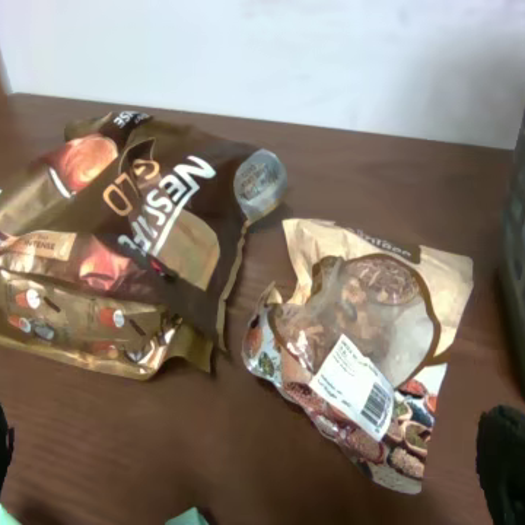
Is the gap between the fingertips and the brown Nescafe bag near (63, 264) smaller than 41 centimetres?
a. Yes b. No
a

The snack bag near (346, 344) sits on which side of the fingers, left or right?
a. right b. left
a

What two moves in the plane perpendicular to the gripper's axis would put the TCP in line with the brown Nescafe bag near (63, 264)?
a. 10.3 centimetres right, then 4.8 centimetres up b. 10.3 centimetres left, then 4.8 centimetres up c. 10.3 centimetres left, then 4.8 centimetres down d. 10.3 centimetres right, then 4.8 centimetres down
c

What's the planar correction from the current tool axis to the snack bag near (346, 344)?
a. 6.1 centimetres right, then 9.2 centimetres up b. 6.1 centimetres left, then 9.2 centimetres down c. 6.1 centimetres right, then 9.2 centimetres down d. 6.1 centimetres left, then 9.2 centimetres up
c

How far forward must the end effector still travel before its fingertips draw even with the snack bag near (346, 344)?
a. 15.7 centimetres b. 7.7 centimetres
a

